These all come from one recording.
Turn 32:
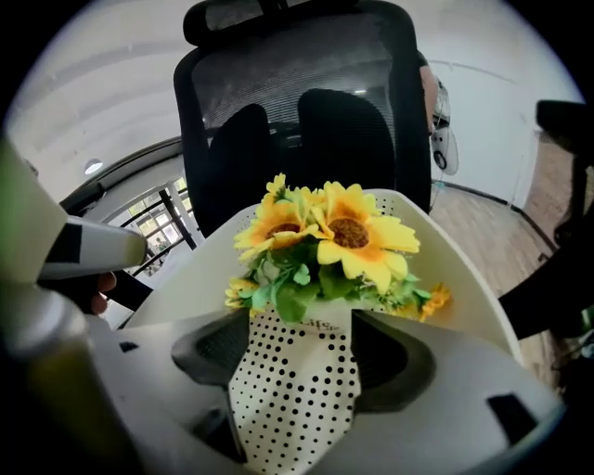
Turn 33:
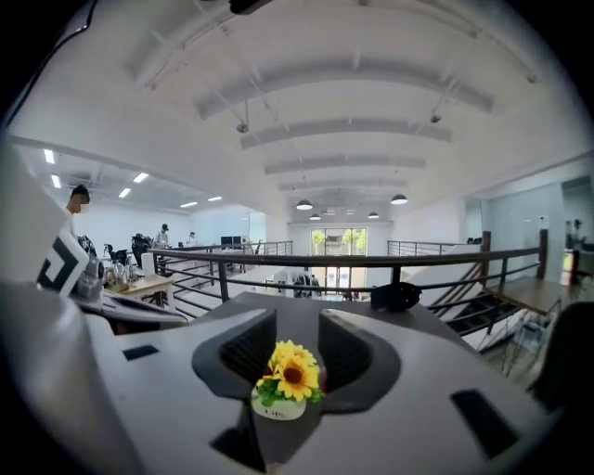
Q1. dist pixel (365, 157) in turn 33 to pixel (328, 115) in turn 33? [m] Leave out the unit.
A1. 2.022

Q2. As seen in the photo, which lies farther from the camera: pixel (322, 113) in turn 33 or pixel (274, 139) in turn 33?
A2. pixel (274, 139) in turn 33

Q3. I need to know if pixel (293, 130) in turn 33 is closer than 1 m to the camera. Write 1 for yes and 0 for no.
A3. 0

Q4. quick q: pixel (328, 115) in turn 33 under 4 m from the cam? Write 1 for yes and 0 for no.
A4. 1

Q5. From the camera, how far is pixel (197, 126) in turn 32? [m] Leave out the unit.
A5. 0.203

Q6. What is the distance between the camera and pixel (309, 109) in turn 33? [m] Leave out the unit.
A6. 2.228

